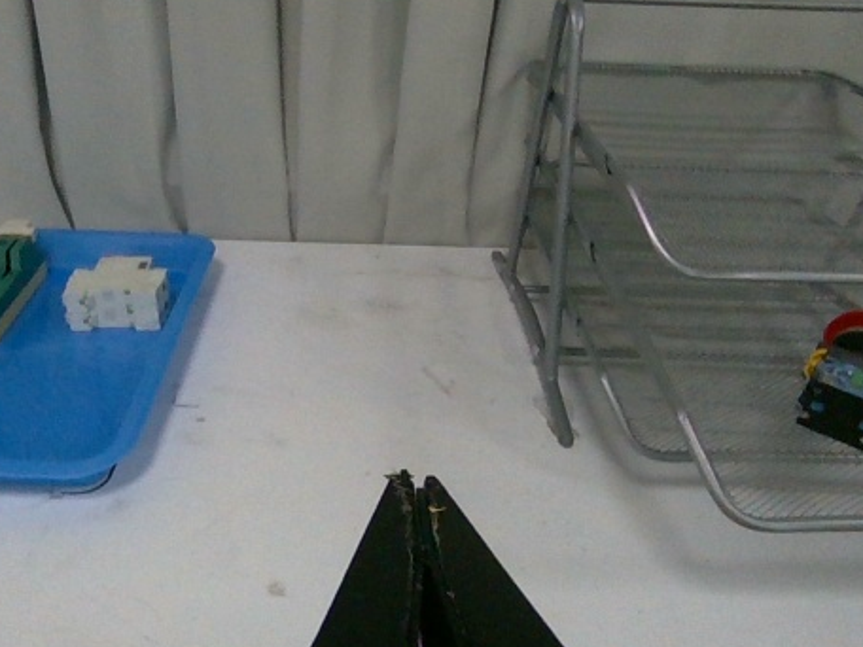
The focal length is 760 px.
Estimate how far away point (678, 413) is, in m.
0.373
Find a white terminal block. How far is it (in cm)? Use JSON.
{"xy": [122, 294], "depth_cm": 60.6}
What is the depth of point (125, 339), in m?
0.598
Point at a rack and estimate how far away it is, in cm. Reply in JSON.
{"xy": [799, 239], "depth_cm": 61.8}
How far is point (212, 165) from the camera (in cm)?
69.9
